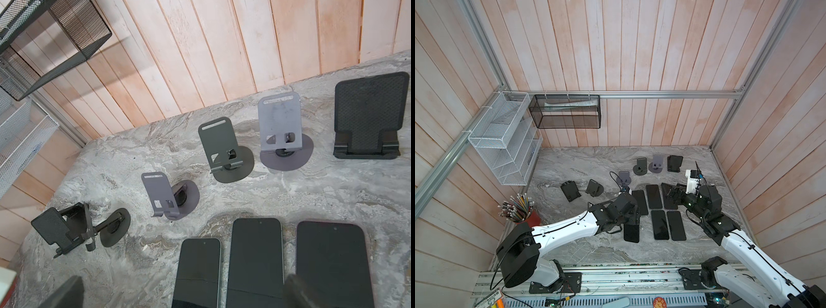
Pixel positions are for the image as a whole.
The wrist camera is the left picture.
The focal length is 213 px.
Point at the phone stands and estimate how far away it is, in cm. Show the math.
Pixel: (221, 144)
Edges: (217, 118), (237, 180)
Size in the image = √((237 − 217)² + (180 − 118)²) = 65 px
True size ≈ 12.0 cm
Distance from the camera = focal length × true size ÷ size in the image = 213 × 12.0 ÷ 65 = 39.3 cm
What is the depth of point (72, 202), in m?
0.64
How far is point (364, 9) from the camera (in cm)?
37.2
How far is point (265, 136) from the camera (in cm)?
34.2
